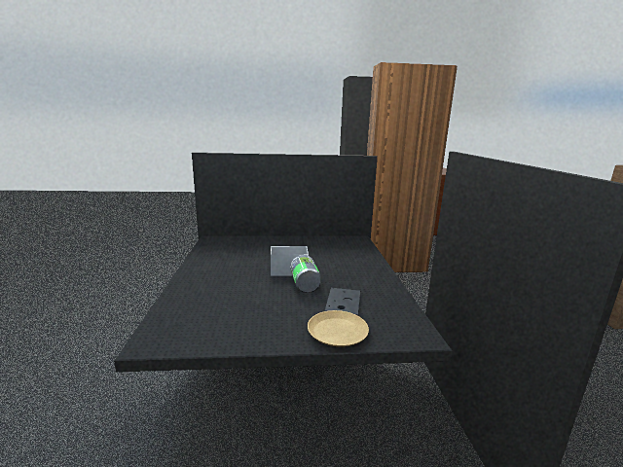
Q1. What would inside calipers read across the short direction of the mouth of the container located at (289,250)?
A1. 7 centimeters

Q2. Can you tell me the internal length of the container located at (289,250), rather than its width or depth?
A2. 11 centimeters

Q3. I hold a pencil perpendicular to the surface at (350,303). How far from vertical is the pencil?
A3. 3 degrees

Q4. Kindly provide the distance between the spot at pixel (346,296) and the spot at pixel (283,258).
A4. 23 centimeters

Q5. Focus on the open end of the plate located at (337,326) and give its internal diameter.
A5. 13 centimeters

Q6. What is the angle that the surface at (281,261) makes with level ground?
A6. 90 degrees

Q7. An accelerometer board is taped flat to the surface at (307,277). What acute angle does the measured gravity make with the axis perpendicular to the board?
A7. 90 degrees

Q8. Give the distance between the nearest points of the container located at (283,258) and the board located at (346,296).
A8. 12 centimeters

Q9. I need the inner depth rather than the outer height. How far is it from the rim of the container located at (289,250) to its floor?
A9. 7 centimeters

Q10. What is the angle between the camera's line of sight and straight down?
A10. 72 degrees

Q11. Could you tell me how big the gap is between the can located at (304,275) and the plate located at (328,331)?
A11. 13 centimeters

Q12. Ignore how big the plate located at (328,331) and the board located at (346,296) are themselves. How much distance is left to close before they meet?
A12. 1 centimeter

